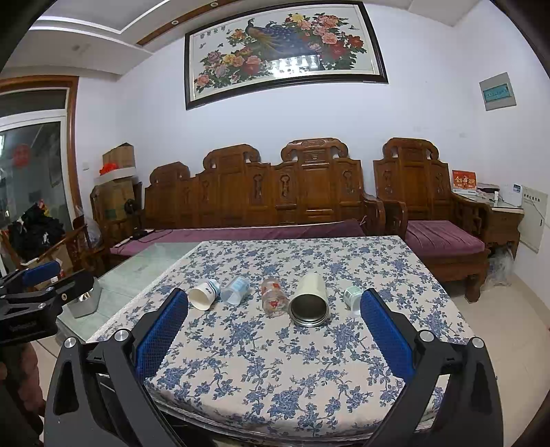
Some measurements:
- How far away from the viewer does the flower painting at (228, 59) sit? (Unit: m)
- 1.441m
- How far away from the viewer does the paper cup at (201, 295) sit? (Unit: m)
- 0.529m
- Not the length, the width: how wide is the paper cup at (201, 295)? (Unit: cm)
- 6.1cm
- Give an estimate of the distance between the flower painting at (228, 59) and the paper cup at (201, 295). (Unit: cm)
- 199.8cm
